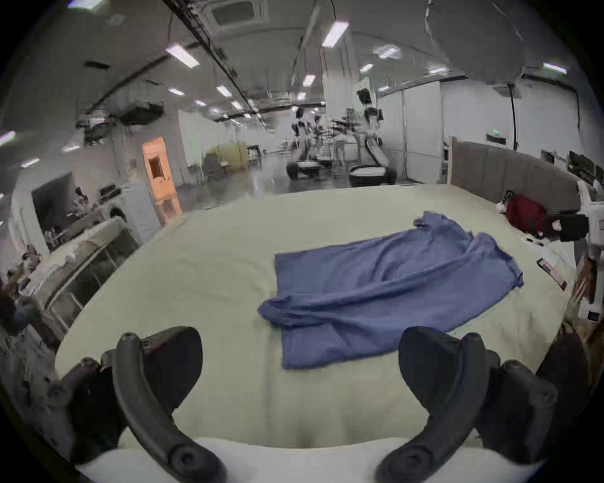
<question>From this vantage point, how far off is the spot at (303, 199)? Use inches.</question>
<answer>37.6 in</answer>
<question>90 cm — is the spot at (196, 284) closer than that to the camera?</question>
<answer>Yes</answer>
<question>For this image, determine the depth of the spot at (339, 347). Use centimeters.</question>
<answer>24.4 cm</answer>
